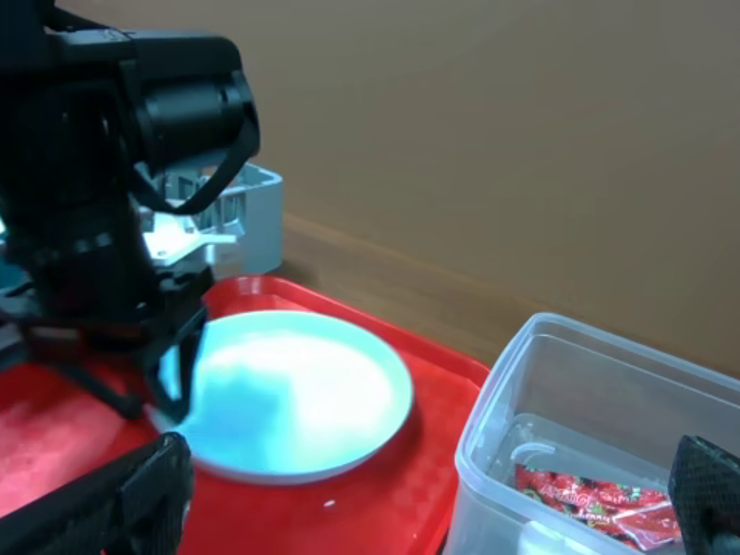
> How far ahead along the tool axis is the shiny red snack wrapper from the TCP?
15.8 cm
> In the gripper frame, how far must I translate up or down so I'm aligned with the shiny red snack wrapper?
Down: 20.1 cm
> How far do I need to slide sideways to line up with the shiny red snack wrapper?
Right: 12.5 cm
